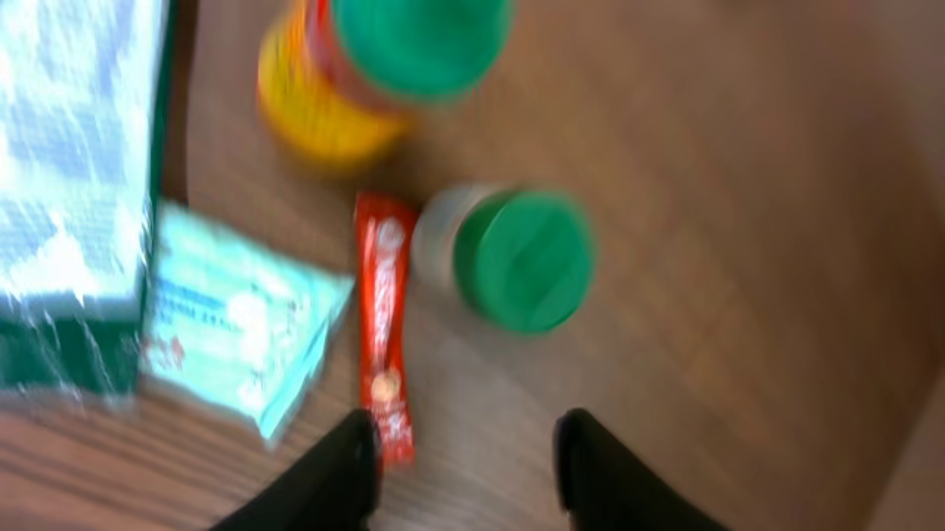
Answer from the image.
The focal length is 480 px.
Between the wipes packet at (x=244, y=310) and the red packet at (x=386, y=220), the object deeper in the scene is the red packet.
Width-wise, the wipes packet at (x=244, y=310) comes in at 8 centimeters.
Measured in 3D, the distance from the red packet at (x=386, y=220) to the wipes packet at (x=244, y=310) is 8 centimeters.
